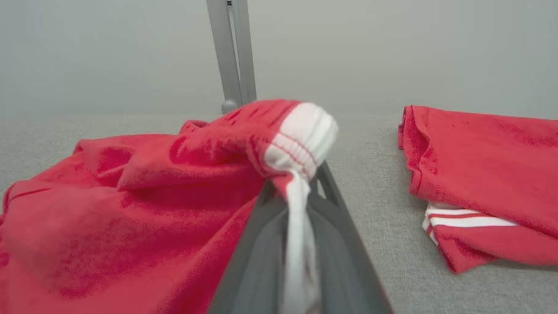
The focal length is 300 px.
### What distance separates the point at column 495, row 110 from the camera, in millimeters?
639 millimeters.

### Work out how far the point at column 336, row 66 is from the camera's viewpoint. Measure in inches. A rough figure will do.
24 inches.

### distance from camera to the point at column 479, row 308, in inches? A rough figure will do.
7 inches.

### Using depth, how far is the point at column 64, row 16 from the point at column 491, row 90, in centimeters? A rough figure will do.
92 centimeters.

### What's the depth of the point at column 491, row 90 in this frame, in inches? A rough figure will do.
24 inches.

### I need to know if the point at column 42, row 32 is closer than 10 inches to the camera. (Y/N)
N.

